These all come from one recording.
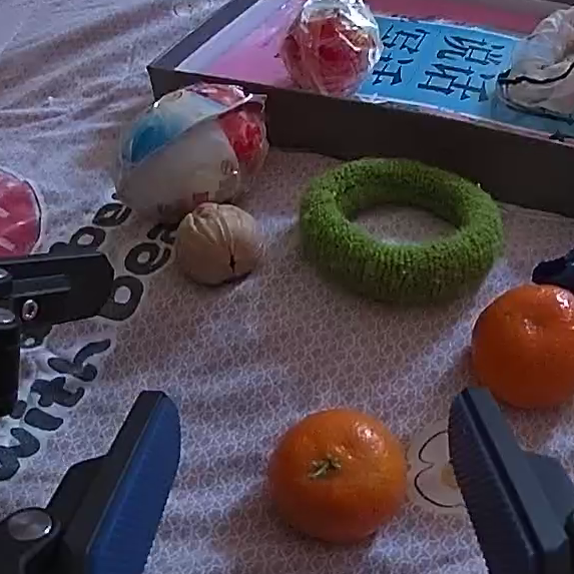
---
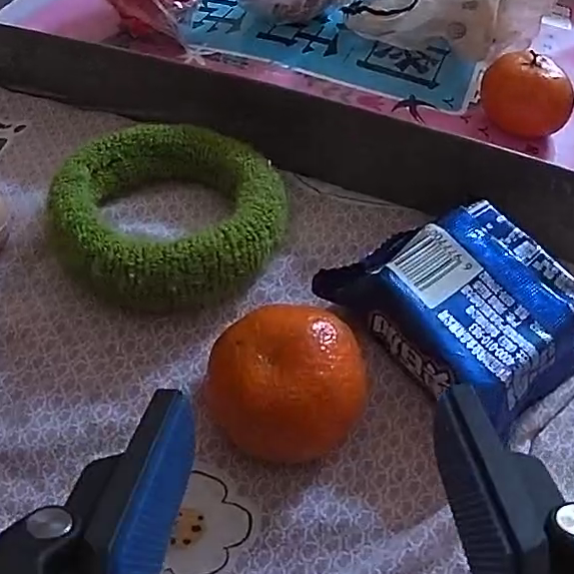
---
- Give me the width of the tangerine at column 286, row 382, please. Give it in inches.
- About 1.6 inches.
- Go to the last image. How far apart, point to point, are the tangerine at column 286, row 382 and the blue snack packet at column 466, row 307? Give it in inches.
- About 2.2 inches.
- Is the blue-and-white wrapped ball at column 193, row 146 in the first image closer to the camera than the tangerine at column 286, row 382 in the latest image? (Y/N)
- N.
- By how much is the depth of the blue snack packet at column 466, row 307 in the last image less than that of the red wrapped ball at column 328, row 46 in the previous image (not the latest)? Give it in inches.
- 5.0 inches.
